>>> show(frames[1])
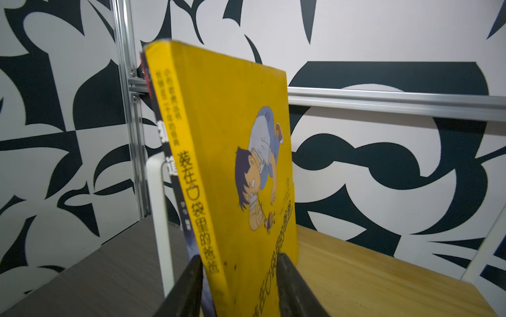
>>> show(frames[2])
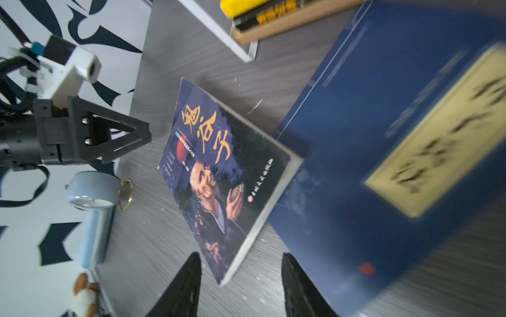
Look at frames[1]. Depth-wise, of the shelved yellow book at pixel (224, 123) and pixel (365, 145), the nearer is the shelved yellow book at pixel (224, 123).
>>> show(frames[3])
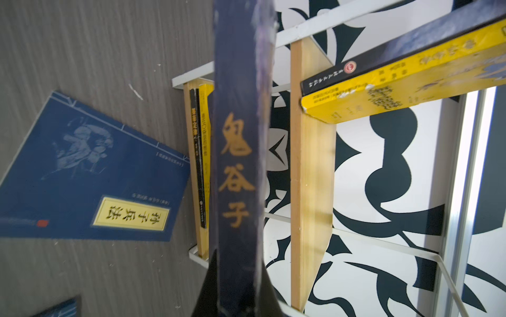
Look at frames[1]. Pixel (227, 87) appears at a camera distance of 90 mm.
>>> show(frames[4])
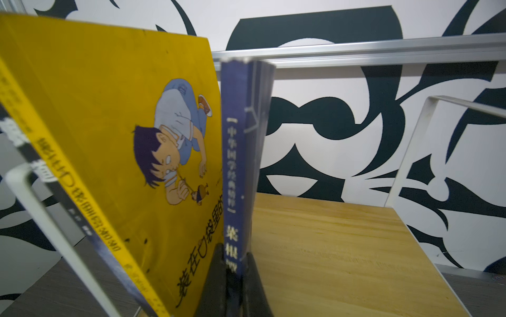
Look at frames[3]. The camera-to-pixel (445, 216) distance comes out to 348 mm.
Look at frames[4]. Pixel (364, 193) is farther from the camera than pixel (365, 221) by 155 mm.
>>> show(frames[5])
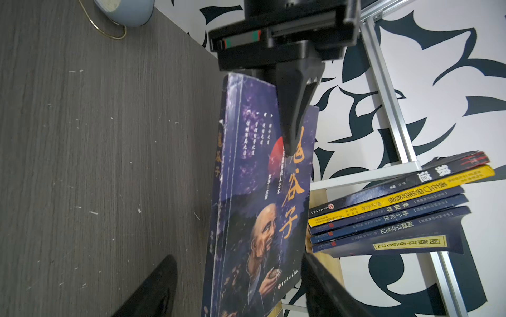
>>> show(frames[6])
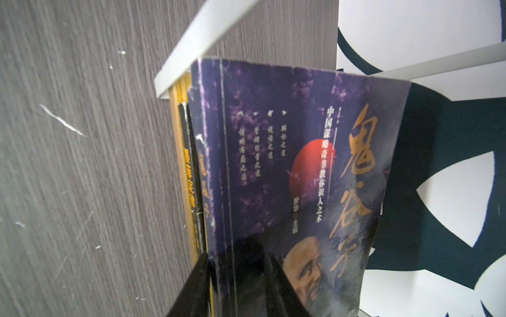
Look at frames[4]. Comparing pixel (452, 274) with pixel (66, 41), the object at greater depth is pixel (452, 274).
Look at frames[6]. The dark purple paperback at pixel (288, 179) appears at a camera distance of 83 mm.
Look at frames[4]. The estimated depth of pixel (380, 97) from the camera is 318 mm.
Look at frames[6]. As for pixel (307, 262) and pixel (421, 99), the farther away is pixel (421, 99).
